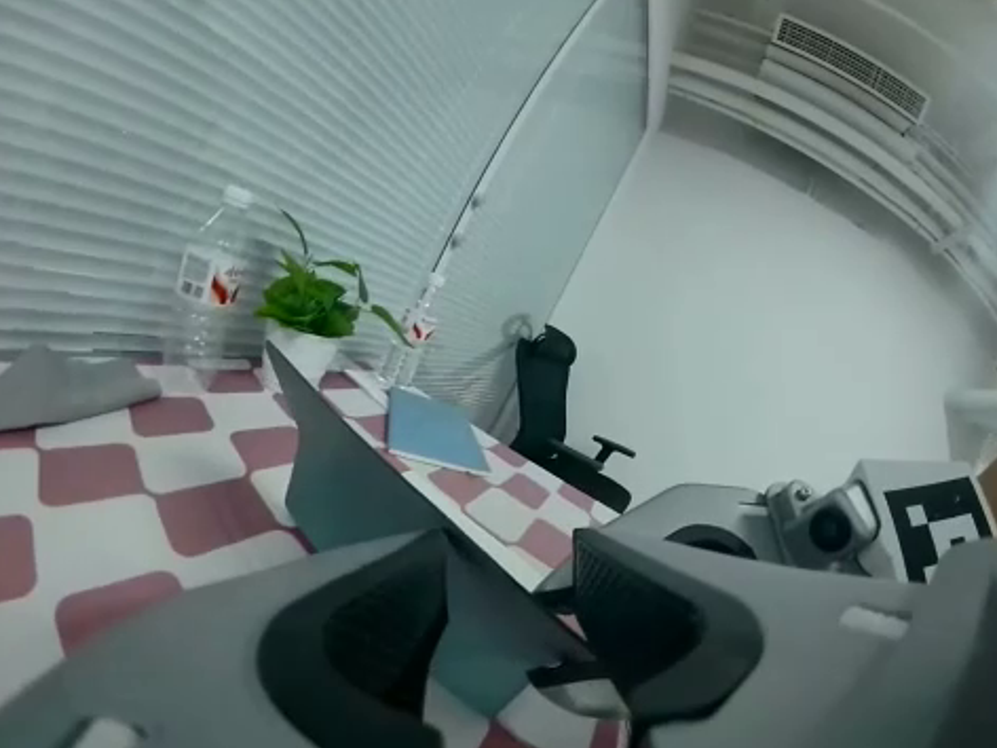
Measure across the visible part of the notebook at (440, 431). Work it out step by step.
Actual size ≈ 14.6 cm
Edges: (389, 419), (477, 441)
Size in pixels = √((477 − 389)² + (441 − 419)²) = 91 px
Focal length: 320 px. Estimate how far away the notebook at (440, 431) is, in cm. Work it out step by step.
Distance from the camera = focal length × actual size / size in pixels = 320 × 14.6 / 91 = 51.3 cm
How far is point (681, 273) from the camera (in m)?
1.63
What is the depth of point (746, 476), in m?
1.55
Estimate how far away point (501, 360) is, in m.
1.44
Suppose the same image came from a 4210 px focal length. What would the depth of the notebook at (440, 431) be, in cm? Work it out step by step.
Distance from the camera = focal length × actual size / size in pixels = 4210 × 14.6 / 91 = 675.5 cm
